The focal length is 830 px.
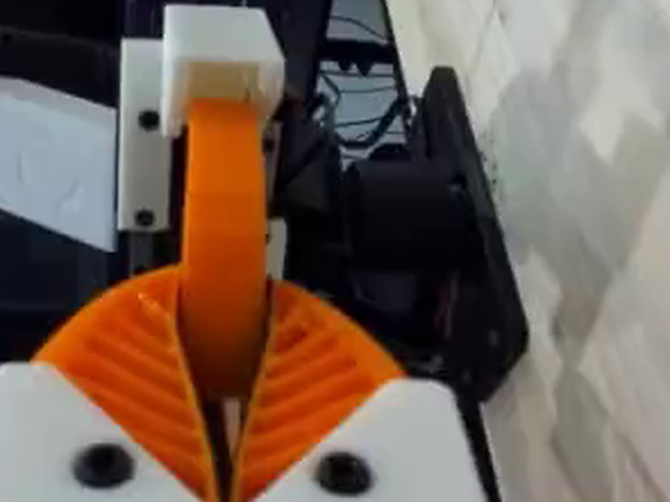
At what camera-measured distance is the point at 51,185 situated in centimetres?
33.4

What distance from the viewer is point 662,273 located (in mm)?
319

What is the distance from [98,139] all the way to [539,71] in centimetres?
21.7

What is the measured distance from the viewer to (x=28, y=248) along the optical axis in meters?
3.063

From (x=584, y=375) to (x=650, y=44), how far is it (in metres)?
0.135

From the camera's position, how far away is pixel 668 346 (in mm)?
314

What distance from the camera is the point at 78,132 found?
0.323 m

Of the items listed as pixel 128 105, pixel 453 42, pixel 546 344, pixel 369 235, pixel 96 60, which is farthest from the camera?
pixel 453 42

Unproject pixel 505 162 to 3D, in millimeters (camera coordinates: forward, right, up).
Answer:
(450, 86, 46)

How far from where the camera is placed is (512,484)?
1.396 ft

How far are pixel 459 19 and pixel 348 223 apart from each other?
0.157 meters

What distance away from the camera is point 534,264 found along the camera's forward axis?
415mm

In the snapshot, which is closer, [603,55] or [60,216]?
[60,216]

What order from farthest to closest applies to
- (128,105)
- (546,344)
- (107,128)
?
(546,344) → (107,128) → (128,105)

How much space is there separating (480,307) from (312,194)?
11.2 centimetres

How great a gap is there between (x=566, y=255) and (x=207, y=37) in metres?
0.207

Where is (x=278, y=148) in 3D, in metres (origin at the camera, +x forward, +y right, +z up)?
(0.323, -0.022, 0.040)

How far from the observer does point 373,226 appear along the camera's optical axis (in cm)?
45.3

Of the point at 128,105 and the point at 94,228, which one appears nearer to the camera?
the point at 128,105

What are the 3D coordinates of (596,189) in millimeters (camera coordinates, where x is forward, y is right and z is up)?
(363, 106, 25)

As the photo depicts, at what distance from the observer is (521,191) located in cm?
43.1

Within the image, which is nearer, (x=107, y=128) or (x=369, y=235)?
(x=107, y=128)

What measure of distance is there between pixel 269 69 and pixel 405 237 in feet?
0.766
